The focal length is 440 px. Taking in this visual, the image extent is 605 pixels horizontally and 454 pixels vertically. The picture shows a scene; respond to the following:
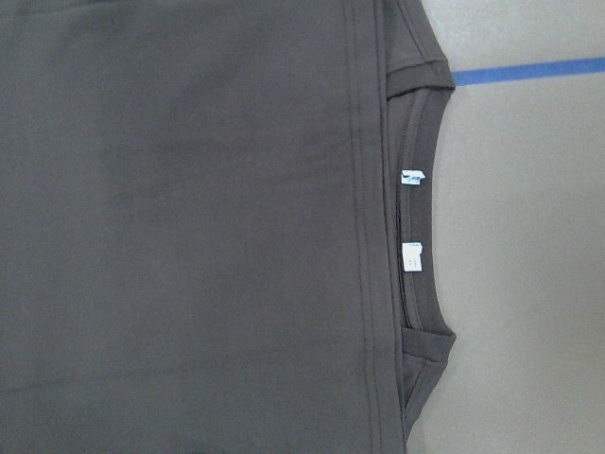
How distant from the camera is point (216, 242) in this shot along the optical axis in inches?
12.21

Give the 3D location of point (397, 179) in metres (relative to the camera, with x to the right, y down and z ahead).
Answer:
(0.063, -0.031, 0.295)

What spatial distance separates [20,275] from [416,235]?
292 mm

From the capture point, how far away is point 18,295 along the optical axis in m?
0.327

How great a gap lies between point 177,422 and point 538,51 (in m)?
0.355

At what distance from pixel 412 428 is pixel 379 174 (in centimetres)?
17.4

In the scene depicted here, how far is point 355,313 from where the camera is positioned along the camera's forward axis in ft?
0.974

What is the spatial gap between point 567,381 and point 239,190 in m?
0.253

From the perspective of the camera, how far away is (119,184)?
1.046 ft

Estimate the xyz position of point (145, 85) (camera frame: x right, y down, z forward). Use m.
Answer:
(-0.115, -0.102, 0.317)

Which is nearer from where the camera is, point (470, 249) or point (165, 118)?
point (470, 249)

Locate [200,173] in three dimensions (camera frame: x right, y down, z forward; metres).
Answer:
(-0.073, -0.037, 0.312)

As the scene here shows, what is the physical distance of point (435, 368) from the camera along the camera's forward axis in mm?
290

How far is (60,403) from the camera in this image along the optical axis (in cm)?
32.2

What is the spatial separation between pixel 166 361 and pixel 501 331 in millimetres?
232

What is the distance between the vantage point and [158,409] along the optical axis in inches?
12.33

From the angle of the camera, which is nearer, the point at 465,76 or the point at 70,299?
the point at 465,76

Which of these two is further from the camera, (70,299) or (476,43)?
(70,299)

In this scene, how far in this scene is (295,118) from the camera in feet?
0.996

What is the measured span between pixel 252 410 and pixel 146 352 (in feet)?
0.287

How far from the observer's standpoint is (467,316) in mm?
292
